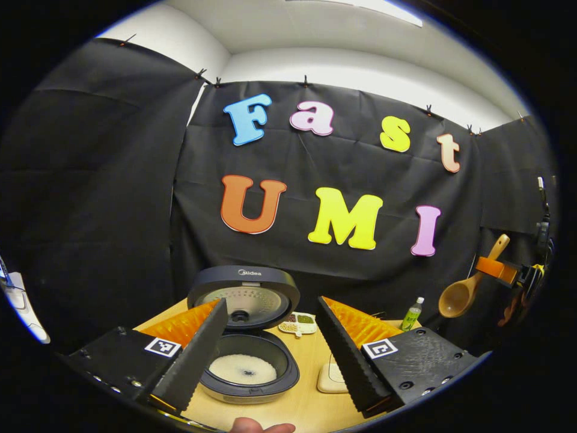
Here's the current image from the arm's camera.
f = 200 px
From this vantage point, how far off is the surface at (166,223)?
918 millimeters, roughly.
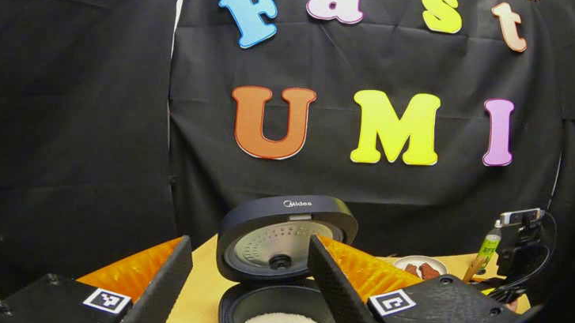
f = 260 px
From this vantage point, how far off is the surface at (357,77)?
899 millimeters, roughly.
